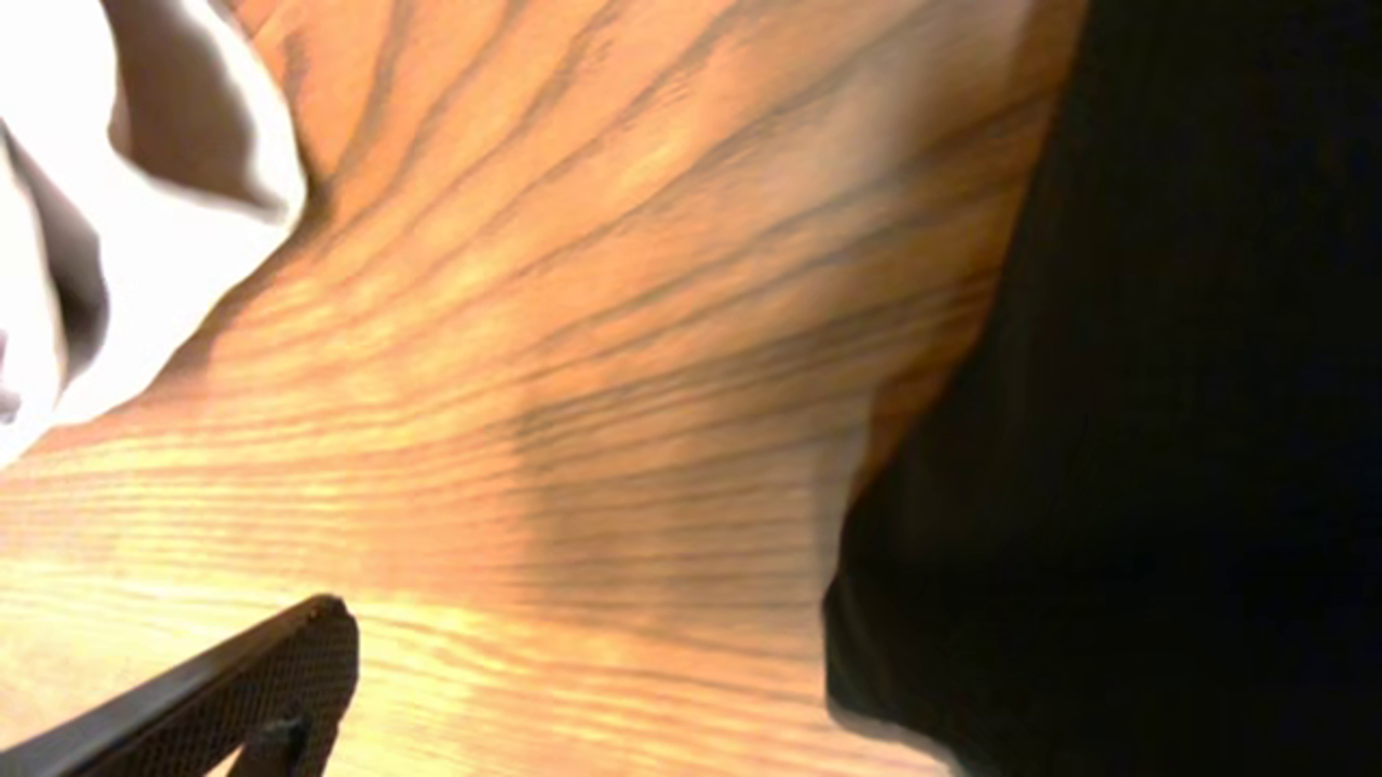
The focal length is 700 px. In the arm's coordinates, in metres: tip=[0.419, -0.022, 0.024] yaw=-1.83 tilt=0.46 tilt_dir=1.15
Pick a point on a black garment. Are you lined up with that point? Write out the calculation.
Black garment: pixel (1102, 601)
Where the gripper would land: (760, 536)
Offset right in the image ~ 0.050 m
Offset up in the image ~ 0.005 m, ignoring height (the point only appears below the landing spot because of the viewpoint)
Image right, in the arm's axes = (cos(yaw), sin(yaw)) = (cos(-1.83), sin(-1.83)) = (-0.256, -0.967)
Image up, in the arm's axes = (-sin(yaw), cos(yaw)) = (0.967, -0.256)
Move = offset right * image right + offset up * image up = 0.050 * (-0.256, -0.967) + 0.005 * (0.967, -0.256) = (-0.008, -0.050) m
New position = tip + move = (0.419, -0.022) + (-0.008, -0.050) = (0.411, -0.072) m
Length of the move = sqrt((-0.008)**2 + (-0.050)**2) = 0.051 m
Lined up (within 0.02 m)? 0.051 >= 0.02, so no
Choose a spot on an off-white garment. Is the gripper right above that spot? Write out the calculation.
Off-white garment: pixel (126, 238)
Where the gripper would land: (760, 536)
Offset right in the image ~ -0.118 m
Offset up in the image ~ 0.044 m
Image right, in the arm's axes = (cos(yaw), sin(yaw)) = (cos(-1.83), sin(-1.83)) = (-0.256, -0.967)
Image up, in the arm's axes = (-sin(yaw), cos(yaw)) = (0.967, -0.256)
Move = offset right * image right + offset up * image up = -0.118 * (-0.256, -0.967) + 0.044 * (0.967, -0.256) = (0.073, 0.103) m
New position = tip + move = (0.419, -0.022) + (0.073, 0.103) = (0.492, 0.081) m
Length of the move = sqrt(0.073**2 + 0.103**2) = 0.126 m
Lined up (within 0.02 m)? 0.126 >= 0.02, so no
